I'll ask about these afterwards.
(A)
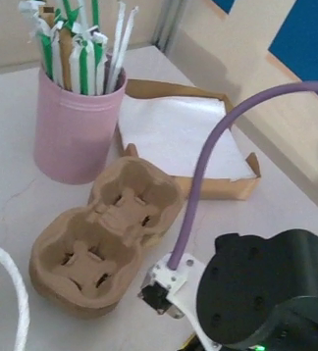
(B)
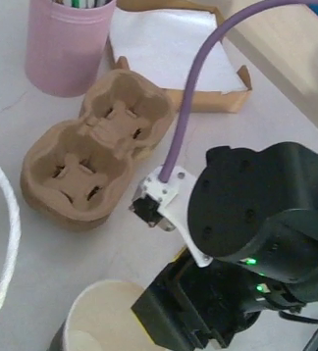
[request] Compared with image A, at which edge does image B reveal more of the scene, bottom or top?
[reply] Bottom.
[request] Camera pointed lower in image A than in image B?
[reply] No.
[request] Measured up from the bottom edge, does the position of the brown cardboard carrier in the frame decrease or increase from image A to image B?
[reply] Increase.
